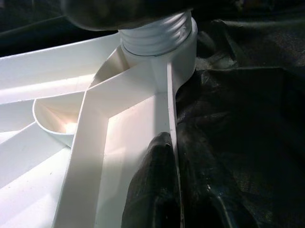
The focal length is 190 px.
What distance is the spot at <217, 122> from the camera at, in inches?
5.3 inches
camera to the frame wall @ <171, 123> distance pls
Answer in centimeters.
10.0 centimeters
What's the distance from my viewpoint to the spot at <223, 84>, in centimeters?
15.1 centimeters
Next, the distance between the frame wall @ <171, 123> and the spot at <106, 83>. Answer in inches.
2.8 inches
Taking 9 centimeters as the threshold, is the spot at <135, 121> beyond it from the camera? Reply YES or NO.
YES
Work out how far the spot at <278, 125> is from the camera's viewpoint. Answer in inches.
4.9 inches
